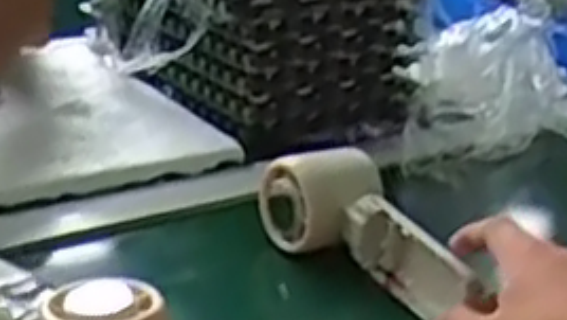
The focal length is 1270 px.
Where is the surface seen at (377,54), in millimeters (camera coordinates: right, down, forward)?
(71, -80, 962)

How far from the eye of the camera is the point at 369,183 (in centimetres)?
74.5

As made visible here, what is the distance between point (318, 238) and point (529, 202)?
33.1 centimetres

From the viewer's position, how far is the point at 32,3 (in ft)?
2.70

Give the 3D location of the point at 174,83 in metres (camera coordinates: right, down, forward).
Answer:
(-0.080, -0.056, 0.943)

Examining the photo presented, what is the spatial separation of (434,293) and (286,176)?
0.12 m

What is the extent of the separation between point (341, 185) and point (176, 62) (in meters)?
0.24

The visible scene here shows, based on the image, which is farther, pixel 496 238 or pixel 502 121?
pixel 502 121

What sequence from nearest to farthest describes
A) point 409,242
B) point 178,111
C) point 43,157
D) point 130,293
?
point 130,293 < point 409,242 < point 43,157 < point 178,111

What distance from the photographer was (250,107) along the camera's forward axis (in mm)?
906

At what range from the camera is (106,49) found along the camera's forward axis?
101.7cm

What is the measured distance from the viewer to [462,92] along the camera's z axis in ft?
3.24

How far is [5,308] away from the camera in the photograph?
1.994 ft

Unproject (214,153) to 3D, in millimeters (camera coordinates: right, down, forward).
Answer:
(-46, -4, 858)

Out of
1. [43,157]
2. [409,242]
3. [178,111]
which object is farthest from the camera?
[178,111]

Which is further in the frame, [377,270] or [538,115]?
[538,115]

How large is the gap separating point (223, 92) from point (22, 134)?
0.14 meters

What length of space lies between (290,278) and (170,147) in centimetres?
16.2

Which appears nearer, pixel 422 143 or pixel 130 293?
pixel 130 293

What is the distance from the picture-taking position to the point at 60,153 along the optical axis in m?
0.83

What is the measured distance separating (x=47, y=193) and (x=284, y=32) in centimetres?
21.2

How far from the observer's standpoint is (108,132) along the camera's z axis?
0.86 m

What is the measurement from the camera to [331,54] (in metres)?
0.93
